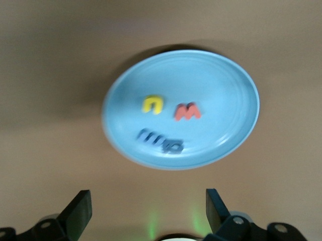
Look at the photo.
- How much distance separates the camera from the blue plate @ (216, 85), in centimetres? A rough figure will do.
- I'd estimate 24 centimetres.
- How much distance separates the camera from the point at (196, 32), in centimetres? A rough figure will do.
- I'd estimate 20 centimetres.
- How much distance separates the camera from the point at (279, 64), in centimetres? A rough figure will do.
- I'd estimate 23 centimetres.
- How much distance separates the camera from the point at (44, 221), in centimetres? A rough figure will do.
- I'd estimate 10 centimetres.
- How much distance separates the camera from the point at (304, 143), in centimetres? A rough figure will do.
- I'd estimate 32 centimetres.
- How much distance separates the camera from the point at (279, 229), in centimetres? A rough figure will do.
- I'd estimate 9 centimetres.
